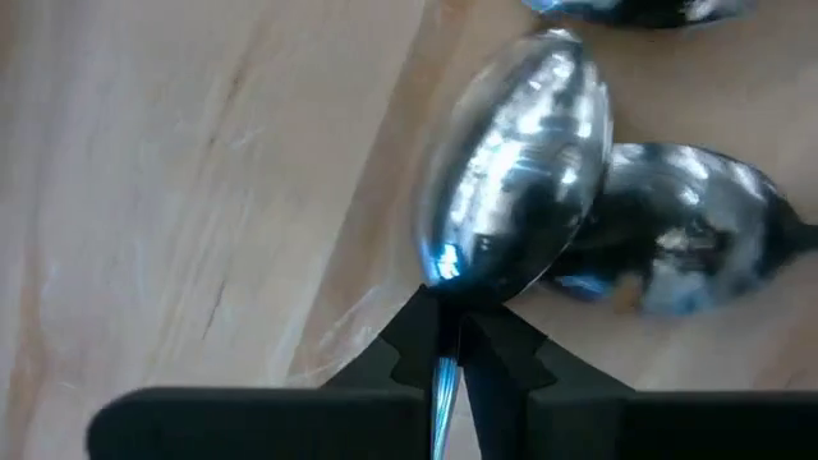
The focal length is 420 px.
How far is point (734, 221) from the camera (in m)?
0.08
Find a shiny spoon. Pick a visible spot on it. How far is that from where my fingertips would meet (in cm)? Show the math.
Where the fingertips would meet: at (450, 306), depth ≈ 11.0 cm
Shiny spoon: at (515, 165), depth ≈ 8.1 cm
Ahead = object depth - fingertip depth = 8.1 - 11.0 = -2.9 cm
Right of the fingertips ≈ 1.0 cm
Down from the fingertips ≈ -3.2 cm
Distance = √(ahead² + right² + down²) = √((-2.9)² + 1.0² + (-3.2)²) = 4.4 cm
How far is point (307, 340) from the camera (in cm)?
11.9
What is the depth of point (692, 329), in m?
0.10
